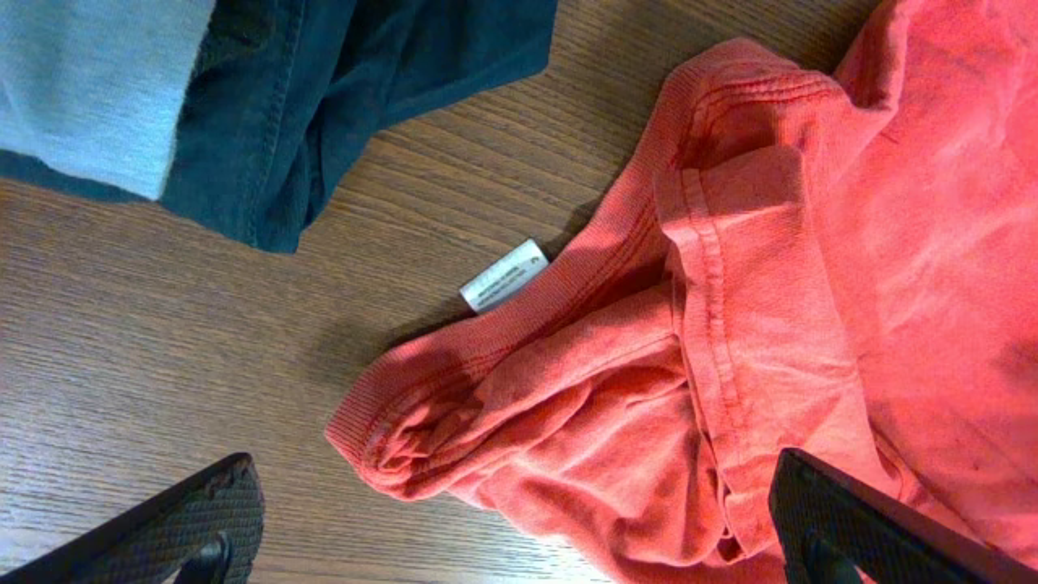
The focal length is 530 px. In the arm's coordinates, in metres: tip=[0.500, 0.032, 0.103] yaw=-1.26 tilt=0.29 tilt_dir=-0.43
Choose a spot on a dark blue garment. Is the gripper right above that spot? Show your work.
Dark blue garment: pixel (354, 64)
Spot straight below the gripper: (464, 316)
Error right in the image: about -0.031 m
Error up in the image: about 0.081 m
Image right, in the arm's axes = (cos(yaw), sin(yaw)) = (cos(-1.26), sin(-1.26)) = (0.306, -0.952)
Image up, in the arm's axes = (-sin(yaw), cos(yaw)) = (0.952, 0.306)
Move = error right * image right + error up * image up = -0.031 * (0.306, -0.952) + 0.081 * (0.952, 0.306) = (0.068, 0.054) m
New position = tip + move = (0.500, 0.032) + (0.068, 0.054) = (0.568, 0.086) m
Distance to move = sqrt(0.068^2 + 0.054^2) = 0.087 m
Lined up (within 0.02 m)? 0.087 >= 0.02, so no
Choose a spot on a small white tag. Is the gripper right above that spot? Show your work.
Small white tag: pixel (513, 270)
Spot straight below the gripper: (464, 316)
Error right in the image: about 0.019 m
Error up in the image: about 0.016 m
Image right, in the arm's axes = (cos(yaw), sin(yaw)) = (cos(-1.26), sin(-1.26)) = (0.306, -0.952)
Image up, in the arm's axes = (-sin(yaw), cos(yaw)) = (0.952, 0.306)
Move = error right * image right + error up * image up = 0.019 * (0.306, -0.952) + 0.016 * (0.952, 0.306) = (0.021, -0.013) m
New position = tip + move = (0.500, 0.032) + (0.021, -0.013) = (0.521, 0.019) m
Distance to move = sqrt(0.021^2 + (-0.013)^2) = 0.025 m
Lined up (within 0.02 m)? 0.025 >= 0.02, so no
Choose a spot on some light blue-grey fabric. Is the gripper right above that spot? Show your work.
Light blue-grey fabric: pixel (99, 55)
Spot straight below the gripper: (464, 316)
Error right in the image: about -0.074 m
Error up in the image: about 0.074 m
Image right, in the arm's axes = (cos(yaw), sin(yaw)) = (cos(-1.26), sin(-1.26)) = (0.306, -0.952)
Image up, in the arm's axes = (-sin(yaw), cos(yaw)) = (0.952, 0.306)
Move = error right * image right + error up * image up = -0.074 * (0.306, -0.952) + 0.074 * (0.952, 0.306) = (0.048, 0.093) m
New position = tip + move = (0.500, 0.032) + (0.048, 0.093) = (0.548, 0.125) m
Distance to move = sqrt(0.048^2 + 0.093^2) = 0.105 m
Lined up (within 0.02 m)? 0.105 >= 0.02, so no
